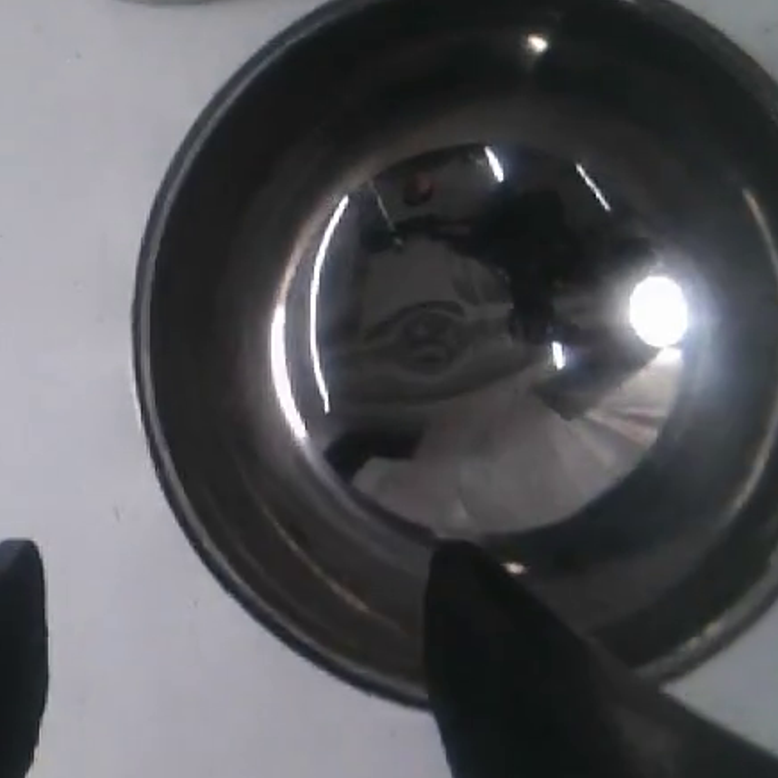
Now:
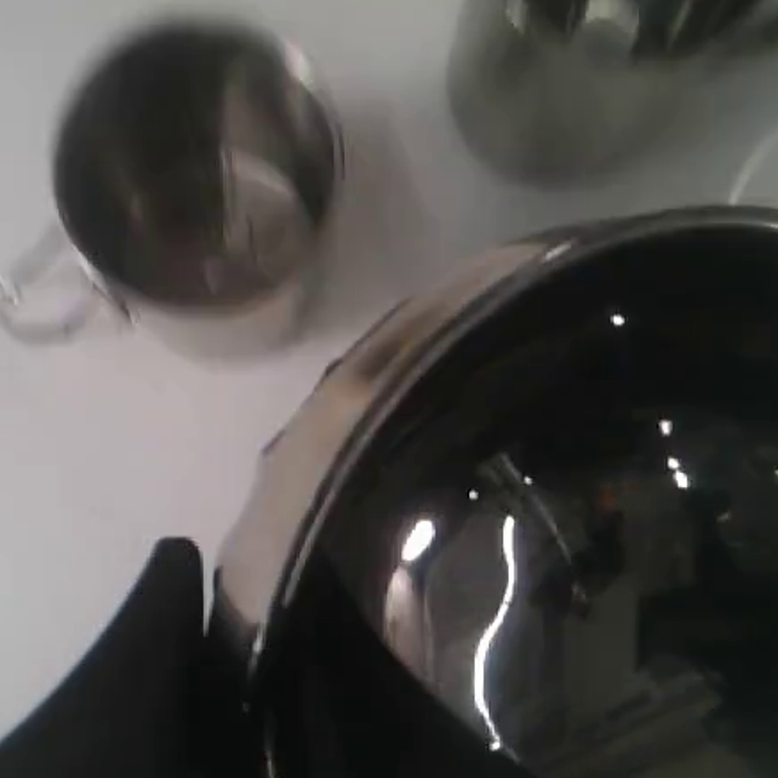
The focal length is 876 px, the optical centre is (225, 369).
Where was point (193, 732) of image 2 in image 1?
on the gripper
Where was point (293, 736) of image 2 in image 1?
on the gripper
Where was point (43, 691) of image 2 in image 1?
out of view
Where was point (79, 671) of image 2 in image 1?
on the gripper
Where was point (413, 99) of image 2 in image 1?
out of view
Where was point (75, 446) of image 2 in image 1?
out of view
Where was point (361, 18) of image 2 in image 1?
out of view
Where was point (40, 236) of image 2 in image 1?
out of view
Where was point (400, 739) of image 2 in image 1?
on the gripper
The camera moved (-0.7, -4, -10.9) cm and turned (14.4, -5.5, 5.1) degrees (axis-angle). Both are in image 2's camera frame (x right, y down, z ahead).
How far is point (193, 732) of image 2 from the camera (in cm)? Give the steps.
Same point in image 1: it moves with the camera, so can't triangulate
Depth: about 9.2 cm
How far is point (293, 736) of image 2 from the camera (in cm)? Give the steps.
Same point in image 1: it moves with the camera, so can't triangulate
Depth: about 8.3 cm
